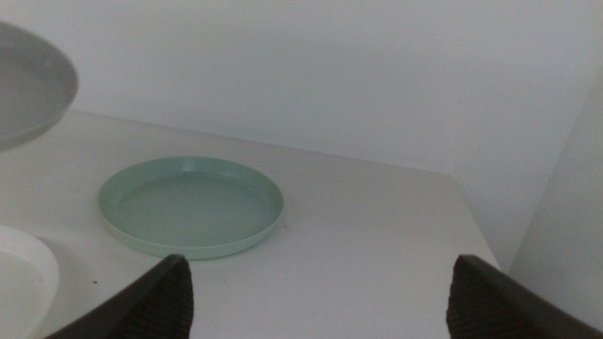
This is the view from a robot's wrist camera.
Q1. More than 2000 mm between the camera and pixel 85,72? (Y/N)
A1. N

Q2. I want to know how far pixel 338,168 is from the camera. Give it in millimeters. Digits only.
A2. 605

Q3. Does pixel 120,115 fall at a range of less than 300 mm from the camera? (Y/N)
A3. N

Q4. Which sits in front relative to the camera, pixel 292,269 or pixel 366,164?
A4. pixel 292,269

Q5. I need to know if pixel 326,255 is closer than 230 mm to the camera. (Y/N)
A5. N

Q6. Report the depth value at pixel 123,212. Give it in millimeters. Digits only.
A6. 427

